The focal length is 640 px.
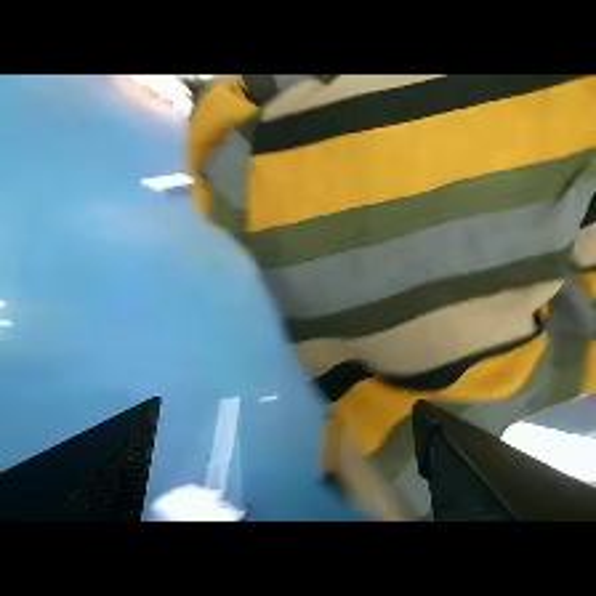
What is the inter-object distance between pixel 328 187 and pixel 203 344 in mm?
96

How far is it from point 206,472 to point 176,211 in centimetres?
13.2

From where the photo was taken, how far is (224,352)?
1.040 feet

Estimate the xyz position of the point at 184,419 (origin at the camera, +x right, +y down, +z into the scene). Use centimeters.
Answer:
(-4.7, 5.5, 31.7)

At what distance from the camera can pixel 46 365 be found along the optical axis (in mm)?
290

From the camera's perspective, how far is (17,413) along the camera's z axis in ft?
0.949

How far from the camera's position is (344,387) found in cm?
33.3

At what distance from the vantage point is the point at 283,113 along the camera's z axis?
290 millimetres

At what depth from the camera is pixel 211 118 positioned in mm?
290

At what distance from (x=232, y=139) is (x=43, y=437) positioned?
163 mm

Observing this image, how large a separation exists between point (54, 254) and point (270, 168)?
0.104 metres

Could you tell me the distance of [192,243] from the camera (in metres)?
0.302

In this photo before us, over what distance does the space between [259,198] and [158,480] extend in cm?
14.7

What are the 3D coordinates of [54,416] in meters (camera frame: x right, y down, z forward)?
(-0.104, 0.050, 0.295)

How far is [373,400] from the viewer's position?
0.328 m

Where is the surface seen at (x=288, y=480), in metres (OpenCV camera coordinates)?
(0.005, 0.092, 0.341)

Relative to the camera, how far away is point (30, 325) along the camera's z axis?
28.4 centimetres

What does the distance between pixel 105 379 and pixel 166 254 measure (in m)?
0.065
